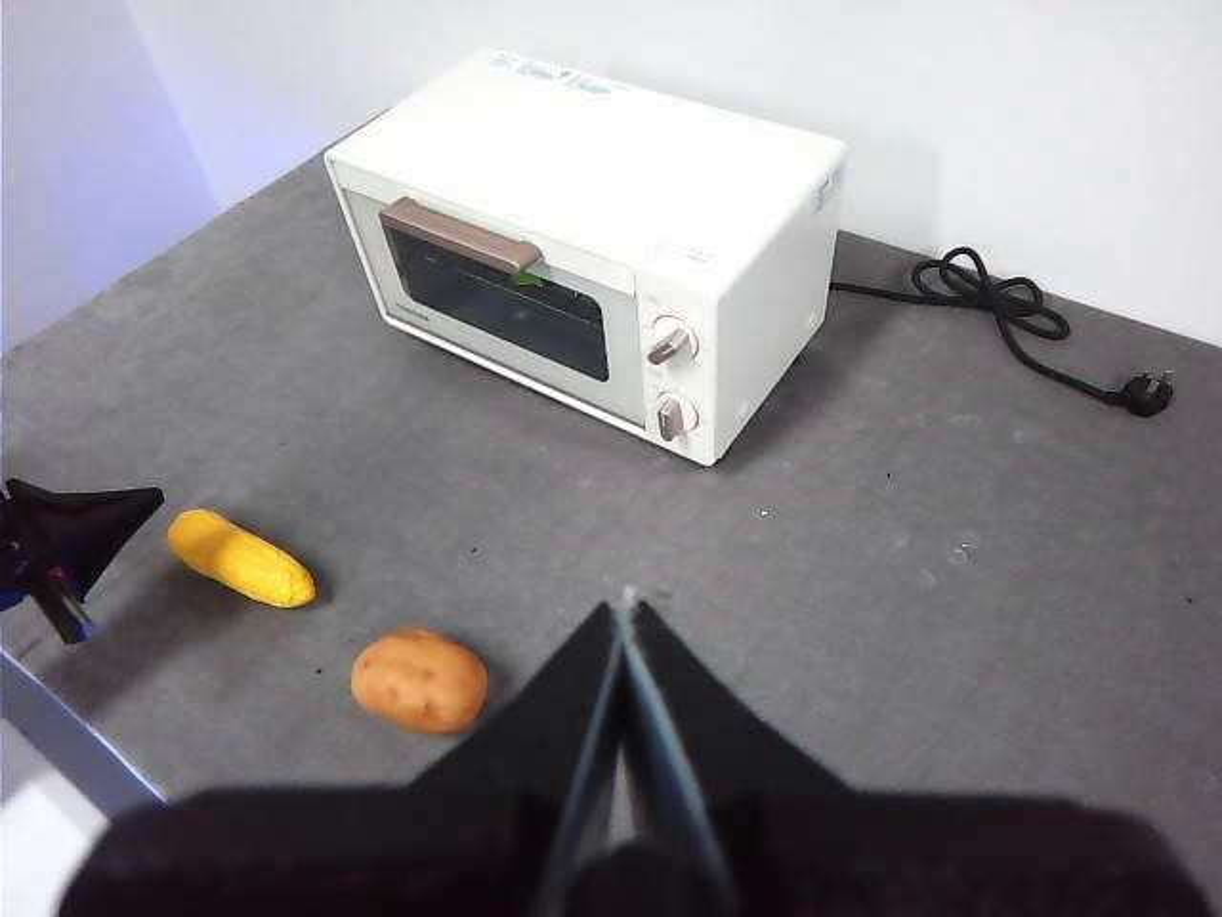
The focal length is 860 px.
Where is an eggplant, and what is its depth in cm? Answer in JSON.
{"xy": [524, 277], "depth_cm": 64.9}
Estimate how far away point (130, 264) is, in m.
1.545
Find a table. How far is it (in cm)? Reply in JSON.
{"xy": [917, 533], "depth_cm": 66.3}
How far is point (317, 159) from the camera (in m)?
1.051
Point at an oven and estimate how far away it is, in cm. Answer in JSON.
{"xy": [611, 190], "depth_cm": 62.8}
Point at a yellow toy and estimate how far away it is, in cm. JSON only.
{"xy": [239, 556], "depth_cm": 63.6}
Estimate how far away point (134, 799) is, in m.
0.564
